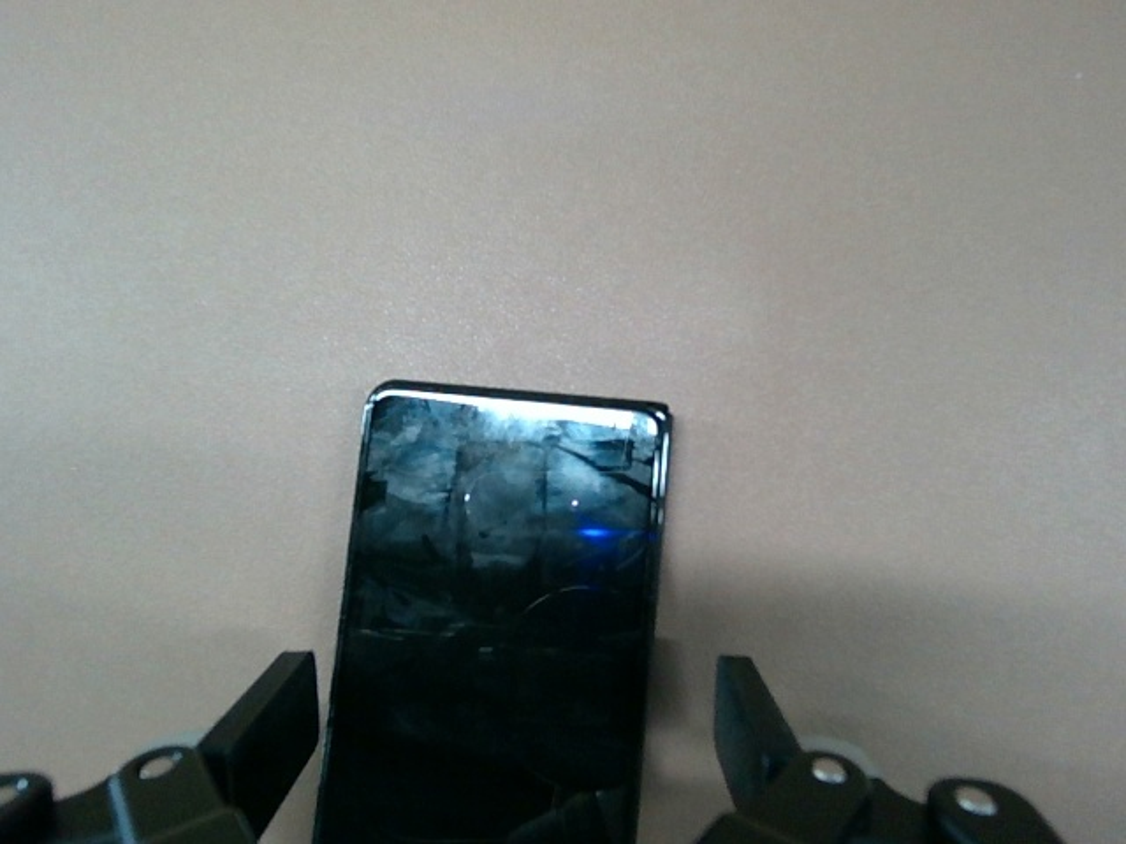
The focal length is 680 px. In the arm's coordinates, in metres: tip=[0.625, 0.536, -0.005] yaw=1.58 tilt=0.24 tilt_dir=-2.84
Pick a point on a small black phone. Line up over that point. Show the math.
Small black phone: at (495, 642)
Going straight down, the gripper lands at: (522, 672)
Error right in the image: about -0.005 m
Error up in the image: about 0.009 m
Image right, in the arm's axes = (cos(yaw), sin(yaw)) = (cos(1.58), sin(1.58)) = (-0.009, 1.000)
Image up, in the arm's axes = (-sin(yaw), cos(yaw)) = (-1.000, -0.009)
Move = error right * image right + error up * image up = -0.005 * (-0.009, 1.000) + 0.009 * (-1.000, -0.009) = (-0.009, -0.005) m
New position = tip + move = (0.625, 0.536) + (-0.009, -0.005) = (0.616, 0.531) m
Length of the move = sqrt((-0.009)^2 + (-0.005)^2) = 0.010 m
Already lined up (within 0.02 m)? 0.010 < 0.02, so yes
